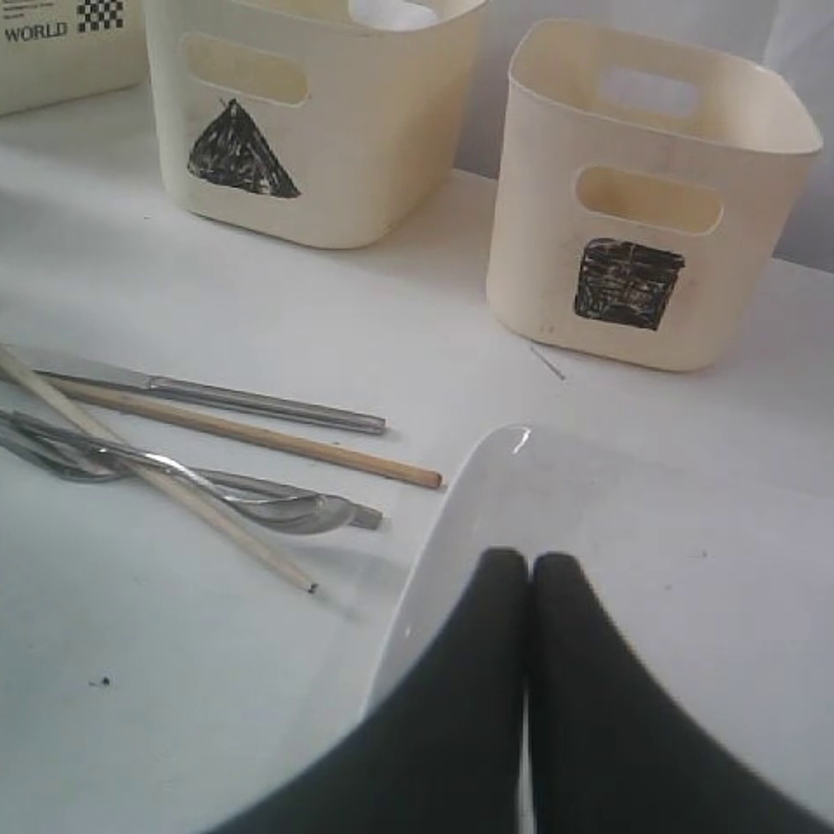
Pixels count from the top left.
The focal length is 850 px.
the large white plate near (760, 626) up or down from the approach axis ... down
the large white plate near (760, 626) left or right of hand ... right
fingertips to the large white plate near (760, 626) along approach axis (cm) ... 20.1
